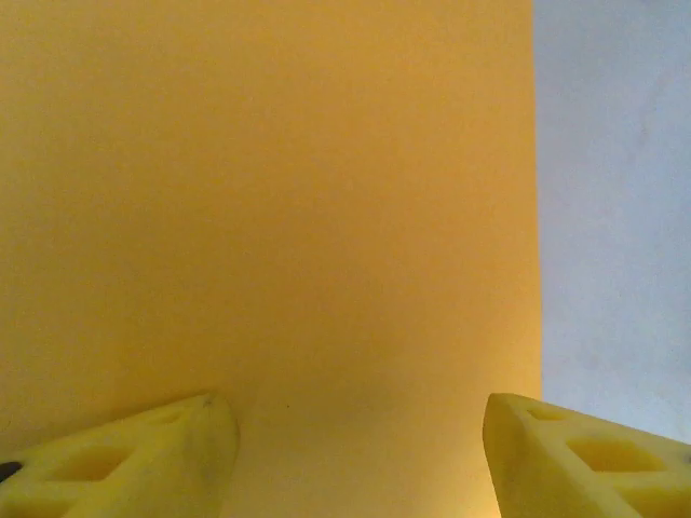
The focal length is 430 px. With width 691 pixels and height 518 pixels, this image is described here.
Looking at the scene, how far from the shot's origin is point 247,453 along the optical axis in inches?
3.82

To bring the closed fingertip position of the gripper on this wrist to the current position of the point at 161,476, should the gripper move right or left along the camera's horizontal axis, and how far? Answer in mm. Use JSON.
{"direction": "left", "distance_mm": 31}

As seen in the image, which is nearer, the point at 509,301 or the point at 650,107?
the point at 509,301

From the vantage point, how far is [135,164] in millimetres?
84

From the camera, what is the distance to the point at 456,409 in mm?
117

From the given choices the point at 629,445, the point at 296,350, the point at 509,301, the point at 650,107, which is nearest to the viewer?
the point at 629,445

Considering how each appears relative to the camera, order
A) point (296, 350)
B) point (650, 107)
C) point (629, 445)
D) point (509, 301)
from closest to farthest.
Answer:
point (629, 445) → point (296, 350) → point (509, 301) → point (650, 107)

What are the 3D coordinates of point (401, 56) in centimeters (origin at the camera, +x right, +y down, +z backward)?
(1.3, -4.9, -10.2)

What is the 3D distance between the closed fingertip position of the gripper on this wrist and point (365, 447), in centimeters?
1.9

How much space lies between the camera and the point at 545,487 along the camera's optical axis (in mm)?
66

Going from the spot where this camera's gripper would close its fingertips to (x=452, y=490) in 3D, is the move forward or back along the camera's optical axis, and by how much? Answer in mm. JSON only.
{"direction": "forward", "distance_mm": 27}

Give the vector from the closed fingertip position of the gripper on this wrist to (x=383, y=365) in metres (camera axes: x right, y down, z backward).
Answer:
(0.008, -0.008, -0.014)

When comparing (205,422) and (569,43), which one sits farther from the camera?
(569,43)

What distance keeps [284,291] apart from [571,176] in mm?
96

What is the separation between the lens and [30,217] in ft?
0.26

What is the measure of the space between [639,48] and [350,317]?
0.13m

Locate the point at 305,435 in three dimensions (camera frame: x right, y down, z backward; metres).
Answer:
(-0.010, 0.042, -0.101)

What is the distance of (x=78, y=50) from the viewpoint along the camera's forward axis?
7.8 centimetres

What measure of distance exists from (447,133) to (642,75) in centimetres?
8.5

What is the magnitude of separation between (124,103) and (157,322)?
0.04 m

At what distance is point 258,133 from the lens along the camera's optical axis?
9.2cm

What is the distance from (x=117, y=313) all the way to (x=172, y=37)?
5.6 centimetres

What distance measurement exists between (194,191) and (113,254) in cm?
2.0

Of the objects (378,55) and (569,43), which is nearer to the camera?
(378,55)

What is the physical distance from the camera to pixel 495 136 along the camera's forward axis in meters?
0.12

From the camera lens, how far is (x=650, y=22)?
0.14 metres

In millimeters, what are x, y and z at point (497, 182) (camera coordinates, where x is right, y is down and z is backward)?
(41, -21, -116)
